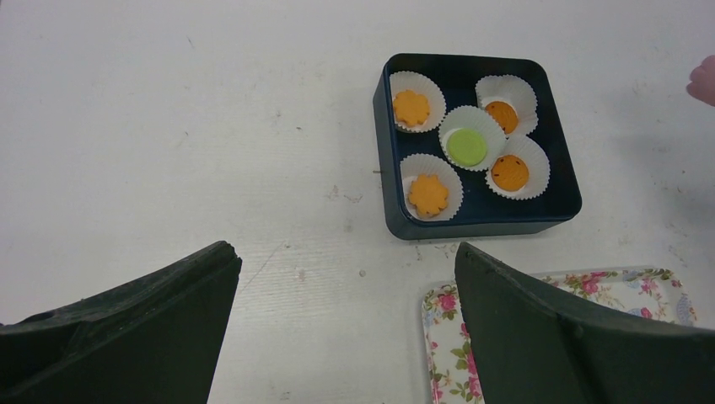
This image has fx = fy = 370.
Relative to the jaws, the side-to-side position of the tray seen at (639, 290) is 31.3 cm to the right.
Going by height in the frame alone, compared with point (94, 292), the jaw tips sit higher.
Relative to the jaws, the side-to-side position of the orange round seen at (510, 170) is 17.6 cm to the right.
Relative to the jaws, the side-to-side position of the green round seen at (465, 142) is 12.6 cm to the right.
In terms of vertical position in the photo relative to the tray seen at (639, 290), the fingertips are further up.
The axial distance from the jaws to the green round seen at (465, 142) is 23.5 cm.
